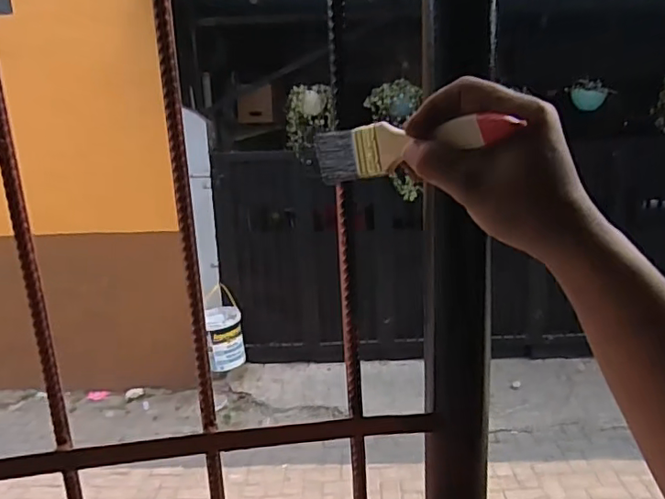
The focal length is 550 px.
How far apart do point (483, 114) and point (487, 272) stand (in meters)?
0.17

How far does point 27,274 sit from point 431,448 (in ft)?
1.17

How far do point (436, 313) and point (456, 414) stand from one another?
93 millimetres

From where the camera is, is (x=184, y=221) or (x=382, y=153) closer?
(x=382, y=153)

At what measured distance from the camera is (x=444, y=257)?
438mm

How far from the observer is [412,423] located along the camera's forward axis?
1.522 feet

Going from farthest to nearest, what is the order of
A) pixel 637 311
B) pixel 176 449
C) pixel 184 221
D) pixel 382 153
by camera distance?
pixel 176 449, pixel 184 221, pixel 382 153, pixel 637 311

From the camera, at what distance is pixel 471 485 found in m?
0.49

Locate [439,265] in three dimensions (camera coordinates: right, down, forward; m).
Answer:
(0.088, 0.013, 0.441)

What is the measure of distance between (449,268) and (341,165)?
122mm

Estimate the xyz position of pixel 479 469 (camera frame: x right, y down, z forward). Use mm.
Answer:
(131, 195, 482)

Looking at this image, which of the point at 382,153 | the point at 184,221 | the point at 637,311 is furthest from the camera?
the point at 184,221

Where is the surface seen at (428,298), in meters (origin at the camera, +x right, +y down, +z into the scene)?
(0.081, 0.041, 0.454)

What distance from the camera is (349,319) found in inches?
17.58

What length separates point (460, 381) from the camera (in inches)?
18.09

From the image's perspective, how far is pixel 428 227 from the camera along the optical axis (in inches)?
17.18

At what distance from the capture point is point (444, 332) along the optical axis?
0.45m

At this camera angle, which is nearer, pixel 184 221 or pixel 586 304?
pixel 586 304

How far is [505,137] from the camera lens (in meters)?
0.29

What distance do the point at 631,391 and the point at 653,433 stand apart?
0.02 metres

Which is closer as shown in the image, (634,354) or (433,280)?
(634,354)

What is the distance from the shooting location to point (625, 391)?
287 mm

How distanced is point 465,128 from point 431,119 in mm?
24
